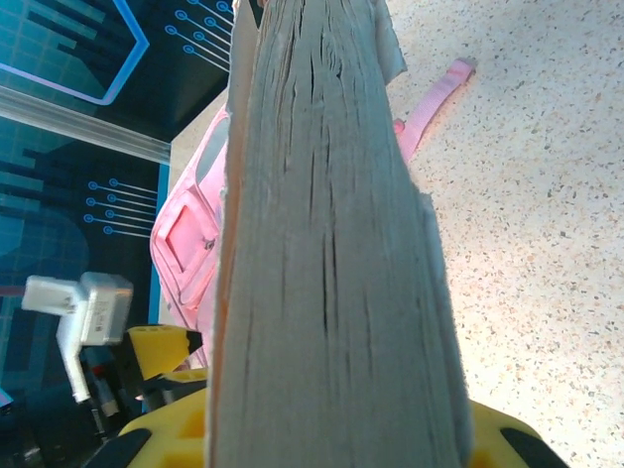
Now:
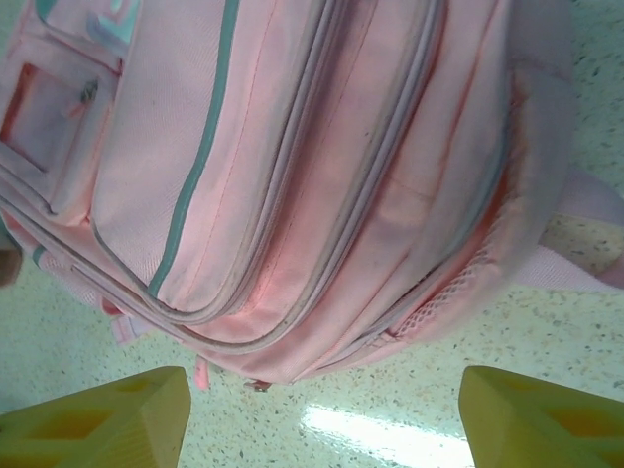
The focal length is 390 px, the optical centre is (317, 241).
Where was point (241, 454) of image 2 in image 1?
out of view
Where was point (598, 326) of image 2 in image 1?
out of view
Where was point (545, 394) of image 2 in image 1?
on the gripper
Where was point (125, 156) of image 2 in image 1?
hidden
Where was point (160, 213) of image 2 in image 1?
hidden
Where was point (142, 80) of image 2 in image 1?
hidden
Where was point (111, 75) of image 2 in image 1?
hidden
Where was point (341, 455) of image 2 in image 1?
out of view
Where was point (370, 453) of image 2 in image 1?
out of view
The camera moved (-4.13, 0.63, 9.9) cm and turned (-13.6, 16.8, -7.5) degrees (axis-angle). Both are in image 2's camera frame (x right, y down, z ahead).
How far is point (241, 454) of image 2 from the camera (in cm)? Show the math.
Match in image 1: out of view, so can't triangulate
Depth: about 29.2 cm
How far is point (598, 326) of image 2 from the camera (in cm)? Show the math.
Match in image 1: out of view, so can't triangulate
Depth: about 19.2 cm
